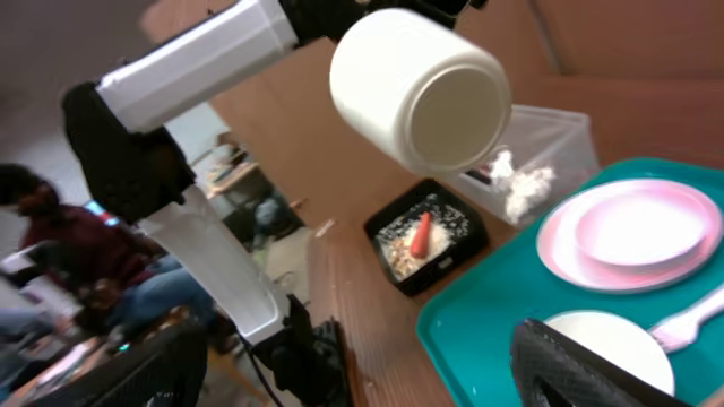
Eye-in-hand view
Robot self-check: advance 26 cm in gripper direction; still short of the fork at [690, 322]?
No
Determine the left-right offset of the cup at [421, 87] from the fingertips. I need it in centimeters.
Right 2.4 cm
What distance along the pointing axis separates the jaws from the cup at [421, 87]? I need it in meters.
Roughly 0.075 m
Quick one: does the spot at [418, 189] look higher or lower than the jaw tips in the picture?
Higher
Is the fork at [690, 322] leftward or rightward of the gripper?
Right
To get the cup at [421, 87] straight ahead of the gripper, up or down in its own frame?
Up
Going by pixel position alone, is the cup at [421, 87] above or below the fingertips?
Above
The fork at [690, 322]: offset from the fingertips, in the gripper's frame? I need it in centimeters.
Right 30.7 cm; down 17.2 cm; forward 19.2 cm
